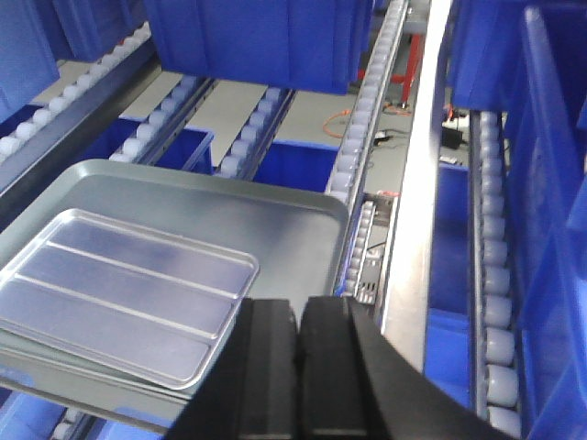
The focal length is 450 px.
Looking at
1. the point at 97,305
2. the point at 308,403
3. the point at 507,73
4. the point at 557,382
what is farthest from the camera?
the point at 507,73

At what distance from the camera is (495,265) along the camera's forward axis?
46.9 cm

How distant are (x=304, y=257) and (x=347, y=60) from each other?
1.333 feet

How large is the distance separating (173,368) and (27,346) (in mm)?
144

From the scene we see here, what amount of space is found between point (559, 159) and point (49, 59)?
0.70 meters

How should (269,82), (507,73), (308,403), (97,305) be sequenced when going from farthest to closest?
(269,82)
(507,73)
(97,305)
(308,403)

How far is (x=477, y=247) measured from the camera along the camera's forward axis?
0.49m

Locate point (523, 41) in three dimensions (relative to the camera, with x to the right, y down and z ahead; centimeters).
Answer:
(24.7, -17.5, 49.5)

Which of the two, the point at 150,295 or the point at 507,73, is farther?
the point at 507,73

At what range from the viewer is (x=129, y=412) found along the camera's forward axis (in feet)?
1.28

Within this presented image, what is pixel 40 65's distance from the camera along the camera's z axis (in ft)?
2.33

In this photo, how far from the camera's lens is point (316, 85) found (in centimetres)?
81.1

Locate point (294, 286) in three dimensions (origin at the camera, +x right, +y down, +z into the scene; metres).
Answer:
(0.002, 0.084, 0.464)

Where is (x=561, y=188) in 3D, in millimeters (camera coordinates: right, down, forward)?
(170, -10, 292)

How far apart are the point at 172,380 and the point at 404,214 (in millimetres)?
272

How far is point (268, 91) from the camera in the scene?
81.8cm

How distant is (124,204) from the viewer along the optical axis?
57.4 cm

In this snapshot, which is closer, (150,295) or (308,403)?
(308,403)

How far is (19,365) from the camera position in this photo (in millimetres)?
405

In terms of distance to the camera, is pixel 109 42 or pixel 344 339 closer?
pixel 344 339

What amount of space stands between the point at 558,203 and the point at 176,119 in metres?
0.63

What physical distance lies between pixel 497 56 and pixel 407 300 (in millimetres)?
409

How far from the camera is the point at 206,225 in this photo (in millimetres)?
542
